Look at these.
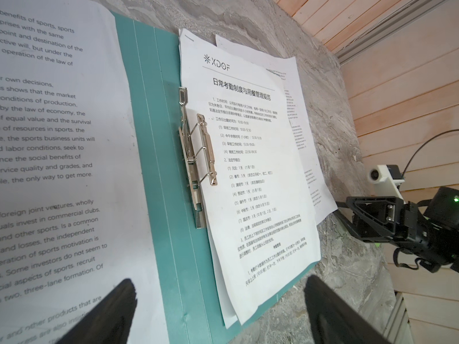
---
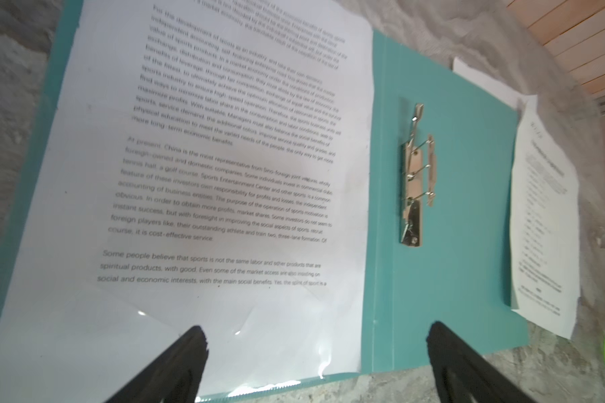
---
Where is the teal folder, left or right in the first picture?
Left
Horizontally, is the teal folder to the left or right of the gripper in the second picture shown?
Right
